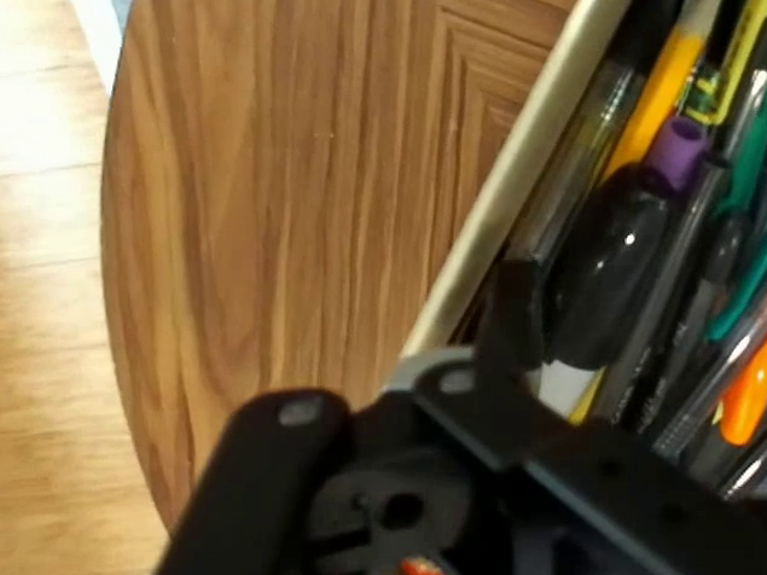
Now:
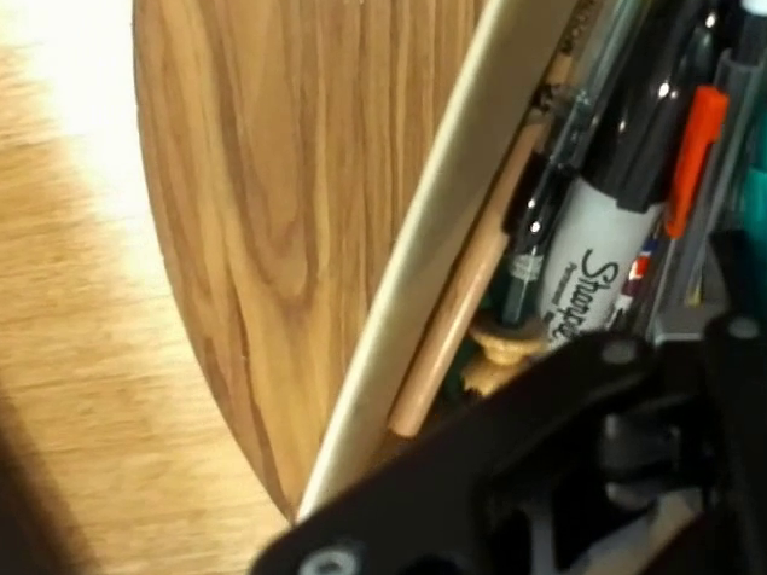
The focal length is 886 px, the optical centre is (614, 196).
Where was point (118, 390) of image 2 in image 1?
[18, 446]
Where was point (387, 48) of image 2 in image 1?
[352, 178]
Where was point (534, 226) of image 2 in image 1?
hidden
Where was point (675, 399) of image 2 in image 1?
on the gripper
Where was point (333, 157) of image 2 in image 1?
[294, 275]
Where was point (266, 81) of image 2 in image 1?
[233, 202]
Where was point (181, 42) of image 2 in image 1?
[152, 163]
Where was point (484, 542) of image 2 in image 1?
on the gripper
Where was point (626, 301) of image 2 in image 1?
hidden
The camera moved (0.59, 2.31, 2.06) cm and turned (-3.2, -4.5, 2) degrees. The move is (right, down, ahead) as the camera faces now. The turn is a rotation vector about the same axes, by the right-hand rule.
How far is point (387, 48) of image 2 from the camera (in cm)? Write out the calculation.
Match in image 1: (352, 178)
Lens distortion: small
With the camera's turn undone = (352, 178) rotated by (3.2, 4.5, -2) degrees = (424, 137)
Shift in y = 137 − 48 = 89 px
Pixels from centre = 137 − 196 = -59 px
Depth = (focal length × move down − pixels from centre × move ahead) / shift = (886 × 2.31 − (-59) × 2.06) / 89 = (2046.66 − (-121.54)) / 89 = 2168.2 / 89 = 24.4 cm
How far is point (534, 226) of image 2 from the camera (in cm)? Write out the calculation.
Match in image 1: hidden, so can't triangulate
Estimated depth ≈ 18.8 cm
